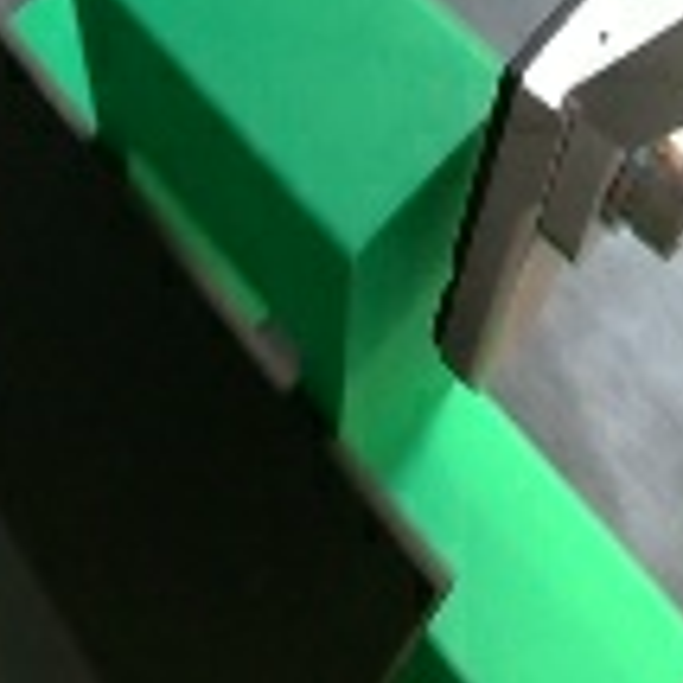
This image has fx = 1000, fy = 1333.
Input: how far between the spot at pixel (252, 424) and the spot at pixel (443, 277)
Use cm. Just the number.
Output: 3.2
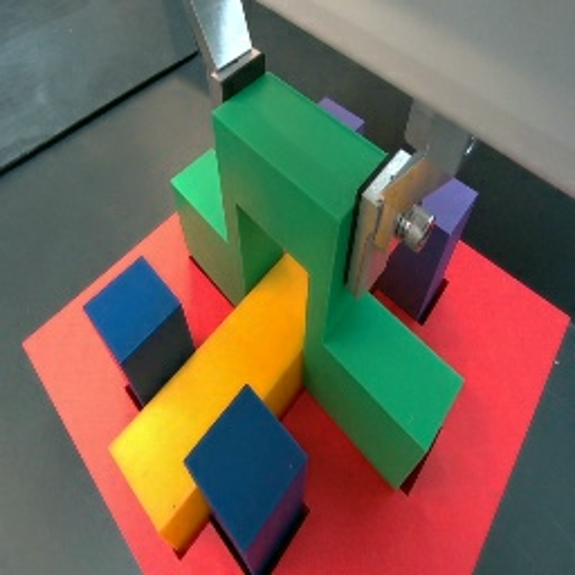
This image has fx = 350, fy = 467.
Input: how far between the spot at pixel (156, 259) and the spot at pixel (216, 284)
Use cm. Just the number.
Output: 4.7
